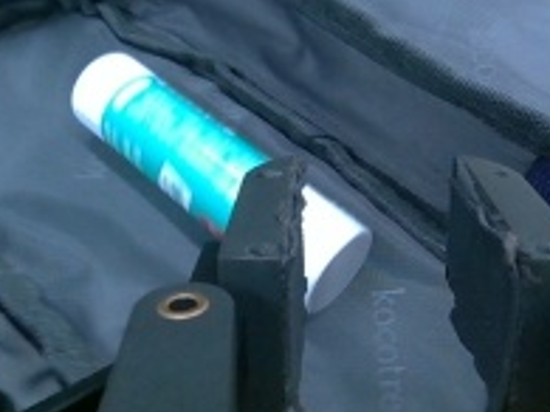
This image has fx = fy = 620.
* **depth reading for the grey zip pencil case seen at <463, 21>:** 0.164m.
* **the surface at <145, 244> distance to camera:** 0.173m.
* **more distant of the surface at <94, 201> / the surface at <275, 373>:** The surface at <94, 201>.
